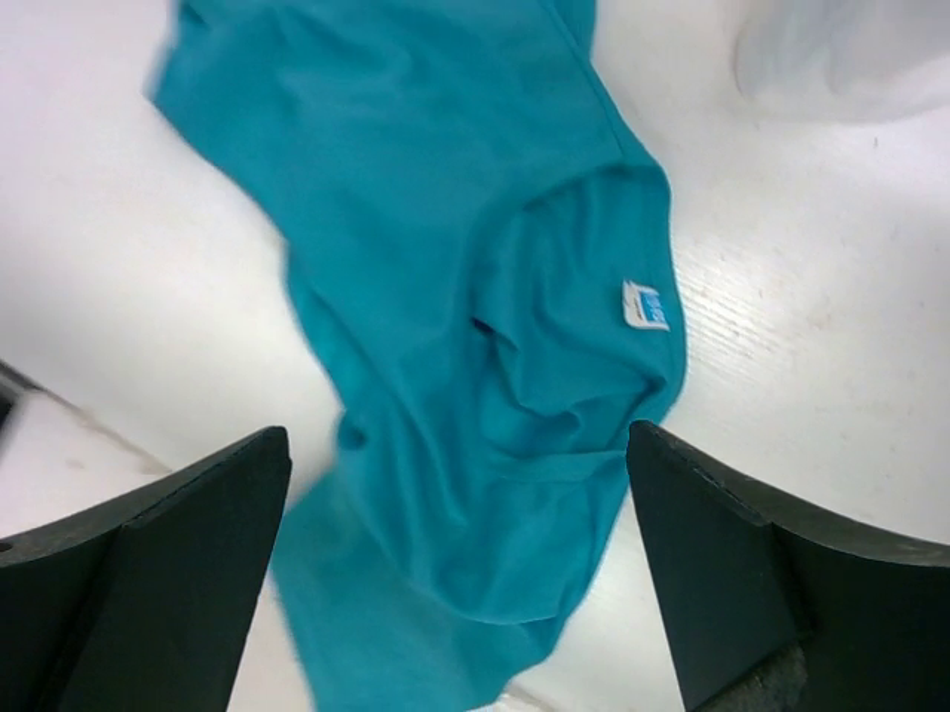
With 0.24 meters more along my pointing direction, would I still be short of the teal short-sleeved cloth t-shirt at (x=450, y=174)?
no
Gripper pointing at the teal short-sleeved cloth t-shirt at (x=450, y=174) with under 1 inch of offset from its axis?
no
